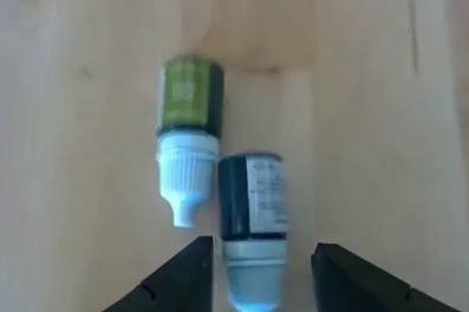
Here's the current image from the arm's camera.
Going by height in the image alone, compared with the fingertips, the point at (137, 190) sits higher.
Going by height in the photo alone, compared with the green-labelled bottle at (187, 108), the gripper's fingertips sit lower.
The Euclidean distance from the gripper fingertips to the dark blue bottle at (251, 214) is 1.3 centimeters.
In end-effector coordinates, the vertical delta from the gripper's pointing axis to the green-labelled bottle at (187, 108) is 3.8 centimeters up.
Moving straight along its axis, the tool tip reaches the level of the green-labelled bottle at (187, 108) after 2.1 centimeters.
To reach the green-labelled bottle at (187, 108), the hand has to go left.
